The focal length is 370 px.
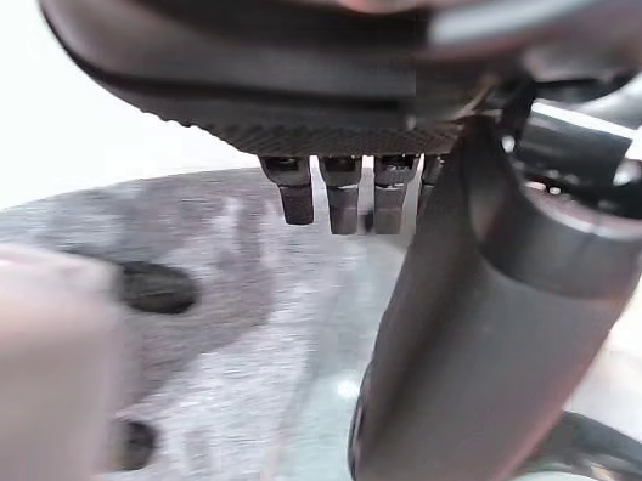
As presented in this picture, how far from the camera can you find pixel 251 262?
0.66m

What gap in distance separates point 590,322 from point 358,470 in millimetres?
70

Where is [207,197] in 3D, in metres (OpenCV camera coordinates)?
(-0.187, -0.071, 0.635)

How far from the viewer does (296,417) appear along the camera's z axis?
0.67 m

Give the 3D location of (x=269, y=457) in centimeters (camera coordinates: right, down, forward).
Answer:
(-8.9, 38.1, 65.0)

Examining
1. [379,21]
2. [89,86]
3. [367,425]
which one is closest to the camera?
[379,21]

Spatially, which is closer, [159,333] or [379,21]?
[379,21]

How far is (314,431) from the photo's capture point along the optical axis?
677 millimetres

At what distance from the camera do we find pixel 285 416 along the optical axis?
0.66 m

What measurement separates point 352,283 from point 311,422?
0.27 metres

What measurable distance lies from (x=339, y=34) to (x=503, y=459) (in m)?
0.08

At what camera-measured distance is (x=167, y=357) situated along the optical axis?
0.61m

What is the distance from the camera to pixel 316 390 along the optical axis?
0.68m

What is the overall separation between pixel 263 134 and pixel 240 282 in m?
0.59

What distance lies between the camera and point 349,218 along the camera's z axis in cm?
17.9

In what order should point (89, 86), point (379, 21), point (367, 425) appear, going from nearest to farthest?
point (379, 21)
point (367, 425)
point (89, 86)

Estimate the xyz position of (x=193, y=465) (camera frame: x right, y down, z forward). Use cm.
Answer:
(-20.6, 37.0, 61.8)

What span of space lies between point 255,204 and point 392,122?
0.61 metres

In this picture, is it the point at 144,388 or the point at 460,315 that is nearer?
the point at 460,315

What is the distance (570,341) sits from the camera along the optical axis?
53 millimetres

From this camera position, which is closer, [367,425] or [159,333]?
[367,425]

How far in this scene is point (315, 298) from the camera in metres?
0.69

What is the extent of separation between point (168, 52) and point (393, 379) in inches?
2.64
